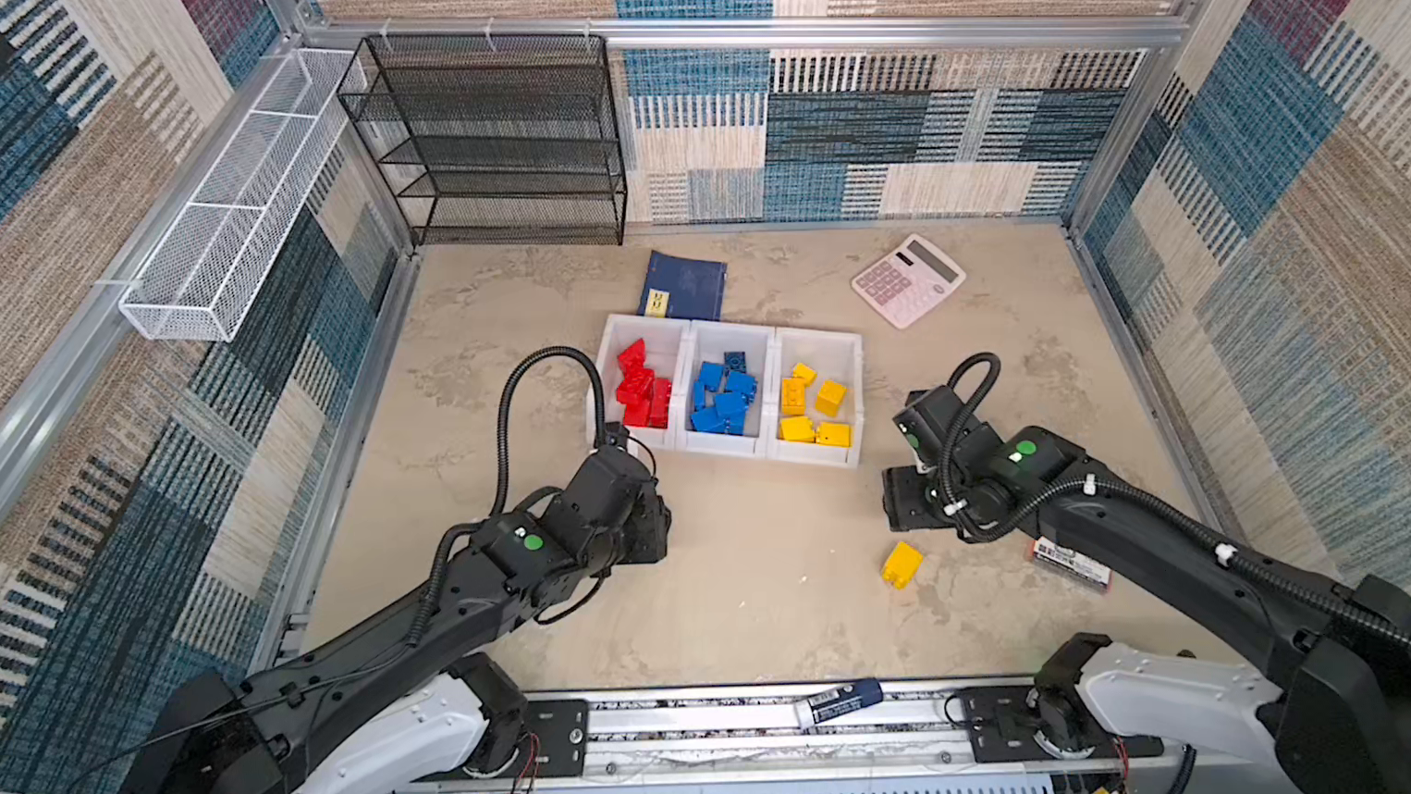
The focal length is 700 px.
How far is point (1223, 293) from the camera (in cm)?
92.0
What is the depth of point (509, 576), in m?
0.55
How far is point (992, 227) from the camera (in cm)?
124.9
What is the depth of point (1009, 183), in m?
1.21
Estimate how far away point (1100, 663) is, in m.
0.64
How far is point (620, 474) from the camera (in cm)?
63.0
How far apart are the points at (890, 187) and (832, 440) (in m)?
0.49
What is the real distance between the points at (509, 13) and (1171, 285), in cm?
101.8
